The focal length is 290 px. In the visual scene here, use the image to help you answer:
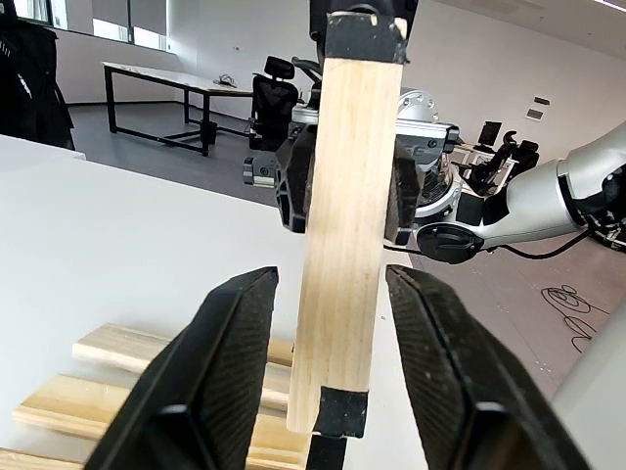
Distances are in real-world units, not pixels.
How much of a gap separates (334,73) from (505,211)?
11.20 inches

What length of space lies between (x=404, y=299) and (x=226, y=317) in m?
0.046

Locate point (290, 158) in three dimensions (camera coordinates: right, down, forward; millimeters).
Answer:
(-14, -43, 131)

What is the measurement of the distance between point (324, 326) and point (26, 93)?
4.638 ft

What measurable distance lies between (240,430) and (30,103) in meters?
1.424

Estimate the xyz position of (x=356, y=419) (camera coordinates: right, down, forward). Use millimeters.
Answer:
(12, 60, 108)

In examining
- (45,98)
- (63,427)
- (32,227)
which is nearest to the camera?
(63,427)

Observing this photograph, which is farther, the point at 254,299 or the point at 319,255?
the point at 319,255

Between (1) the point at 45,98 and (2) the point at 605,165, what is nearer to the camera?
(2) the point at 605,165

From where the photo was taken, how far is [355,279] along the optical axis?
0.347 feet

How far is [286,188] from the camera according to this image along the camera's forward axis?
12.1cm

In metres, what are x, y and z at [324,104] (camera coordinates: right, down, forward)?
(0.001, -0.054, 0.107)

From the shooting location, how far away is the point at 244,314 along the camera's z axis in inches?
2.80

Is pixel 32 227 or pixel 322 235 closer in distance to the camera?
pixel 322 235

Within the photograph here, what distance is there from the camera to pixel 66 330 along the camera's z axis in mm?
292

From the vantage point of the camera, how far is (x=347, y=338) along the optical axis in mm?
107

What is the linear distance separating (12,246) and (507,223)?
592mm

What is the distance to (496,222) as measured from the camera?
322 mm

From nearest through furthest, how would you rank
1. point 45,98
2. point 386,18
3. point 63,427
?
point 386,18 < point 63,427 < point 45,98

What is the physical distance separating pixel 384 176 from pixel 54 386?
0.279 metres

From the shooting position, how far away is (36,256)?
1.205ft

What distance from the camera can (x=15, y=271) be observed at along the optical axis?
0.339m

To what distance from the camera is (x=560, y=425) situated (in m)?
0.049
